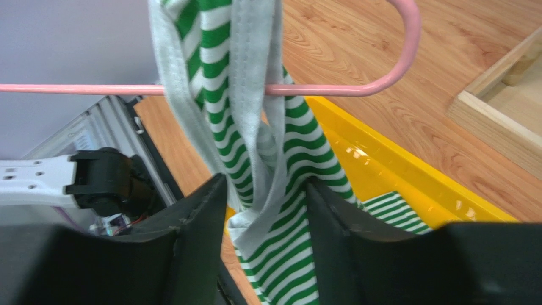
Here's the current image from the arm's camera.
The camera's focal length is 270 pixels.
What distance is the bunched strap @ (251, 120) from the camera at?
Answer: 11.1 centimetres
So is the surface at (300, 191) further from the camera than 20 centimetres, would you say?
Answer: nope
What's the straight distance from the bunched strap @ (251, 120) over to the surface at (458, 27)?
Answer: 55.7 centimetres
Determine the distance from the surface at (48, 31) to the surface at (300, 191).
Answer: 62.3 centimetres
Can you estimate how far the surface at (450, 60) is from the surface at (240, 18)?
Answer: 50.3 centimetres
Camera distance of the surface at (450, 60)?
Answer: 46.4 centimetres
How far does the surface at (26, 168) sit from the surface at (485, 44)?
Answer: 72.5 centimetres
the surface at (48, 31) vs the surface at (26, 168), which is further away
Answer: the surface at (48, 31)
